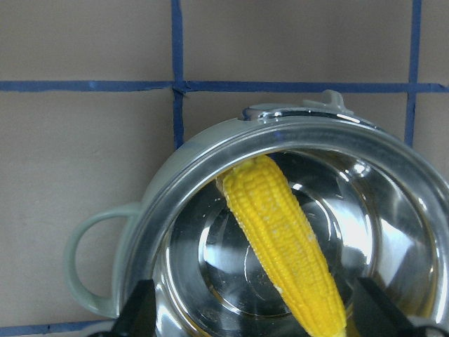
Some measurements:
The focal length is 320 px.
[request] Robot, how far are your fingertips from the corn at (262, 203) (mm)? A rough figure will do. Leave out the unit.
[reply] 85
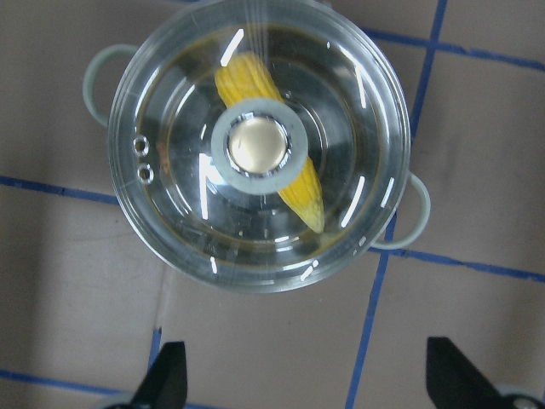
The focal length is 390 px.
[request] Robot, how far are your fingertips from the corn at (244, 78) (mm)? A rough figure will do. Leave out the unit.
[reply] 256
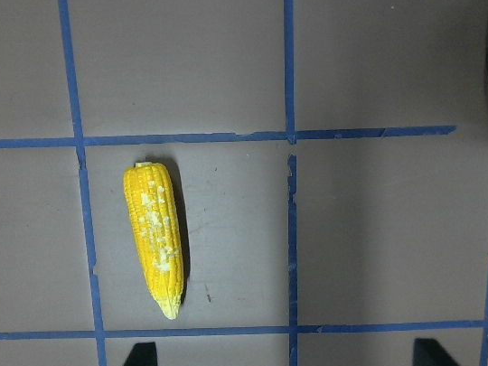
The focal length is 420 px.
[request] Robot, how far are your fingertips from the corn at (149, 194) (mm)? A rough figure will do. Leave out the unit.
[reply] 318
